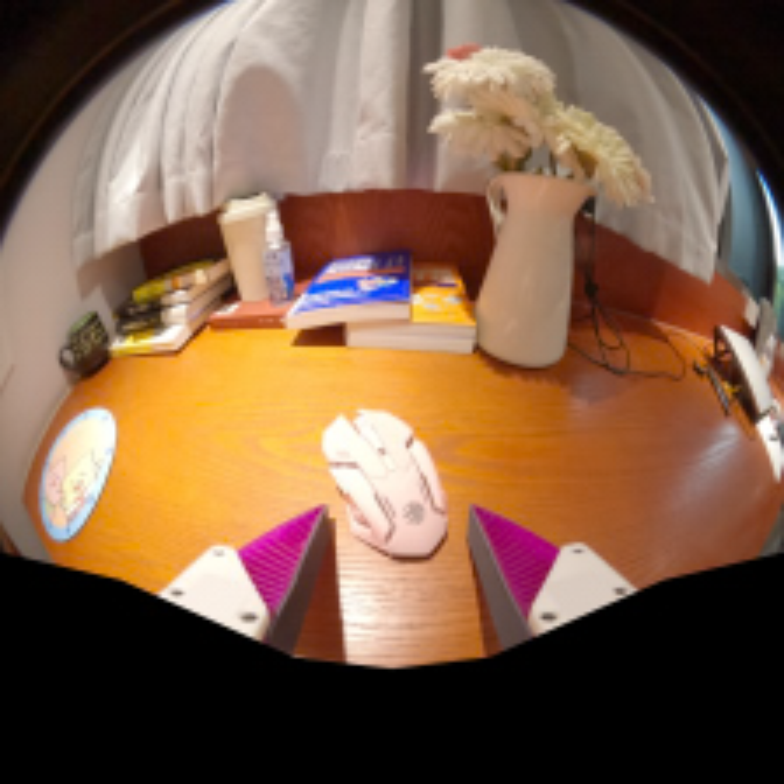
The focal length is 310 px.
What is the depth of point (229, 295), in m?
0.46
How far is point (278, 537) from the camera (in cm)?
11.8
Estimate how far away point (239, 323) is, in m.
0.40
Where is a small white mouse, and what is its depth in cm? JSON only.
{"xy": [386, 481], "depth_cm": 18.0}
